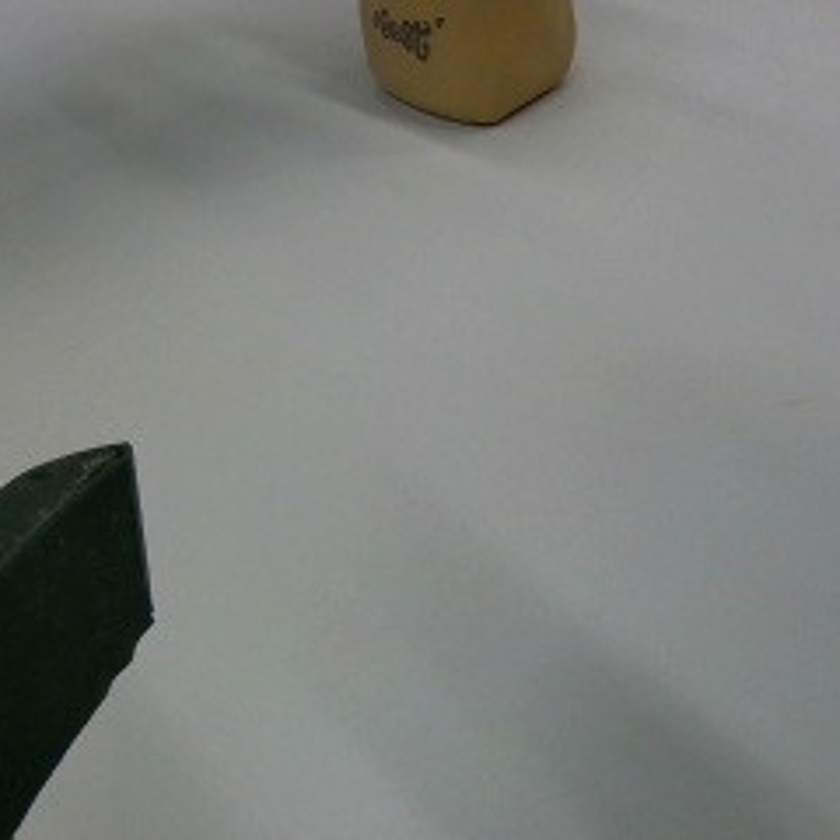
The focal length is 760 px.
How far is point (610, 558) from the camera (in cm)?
16.3
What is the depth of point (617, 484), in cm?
17.5
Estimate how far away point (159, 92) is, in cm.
33.8
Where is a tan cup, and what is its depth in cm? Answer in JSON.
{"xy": [463, 57], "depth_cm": 26.6}
